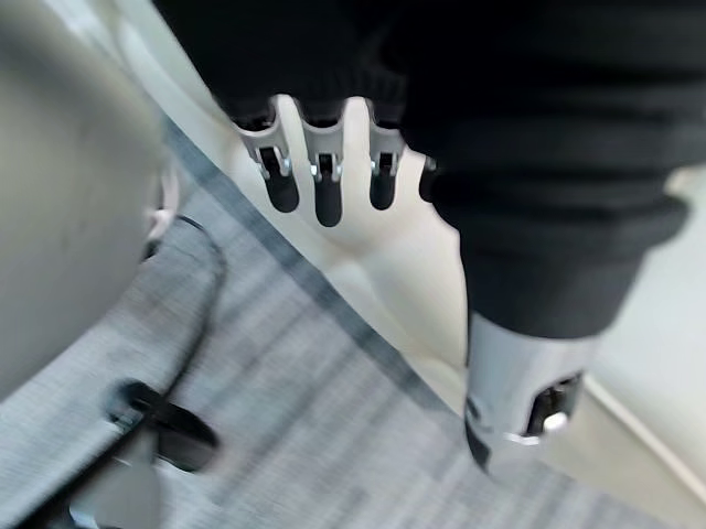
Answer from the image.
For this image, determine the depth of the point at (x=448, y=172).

roughly 60 mm

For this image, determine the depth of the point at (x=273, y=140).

roughly 134 mm

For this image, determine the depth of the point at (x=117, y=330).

roughly 507 mm

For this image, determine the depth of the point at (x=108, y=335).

roughly 503 mm

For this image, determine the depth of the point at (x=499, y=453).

roughly 85 mm

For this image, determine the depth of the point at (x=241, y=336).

roughly 565 mm

